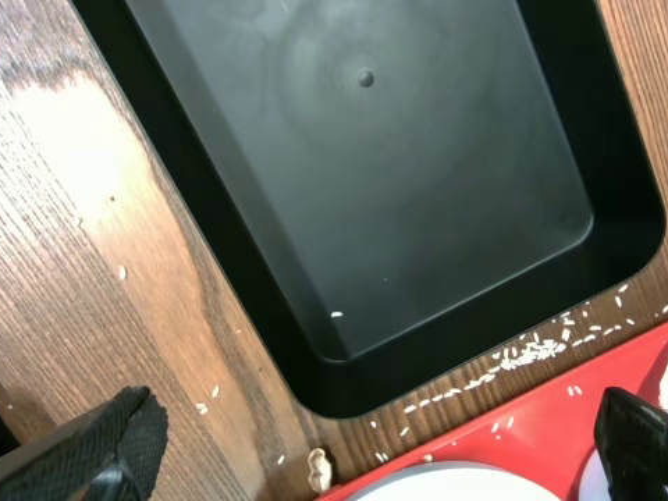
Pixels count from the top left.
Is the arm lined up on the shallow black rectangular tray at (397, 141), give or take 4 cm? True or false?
True
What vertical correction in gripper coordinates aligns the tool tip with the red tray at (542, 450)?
14.7 cm down
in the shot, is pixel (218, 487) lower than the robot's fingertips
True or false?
True
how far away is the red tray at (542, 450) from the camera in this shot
26.2 cm
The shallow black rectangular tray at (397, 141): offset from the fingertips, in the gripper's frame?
0.9 cm to the right / 2.3 cm up / 15.2 cm forward
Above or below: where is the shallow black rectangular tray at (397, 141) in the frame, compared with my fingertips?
Above
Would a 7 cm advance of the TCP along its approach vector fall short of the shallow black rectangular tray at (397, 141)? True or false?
True
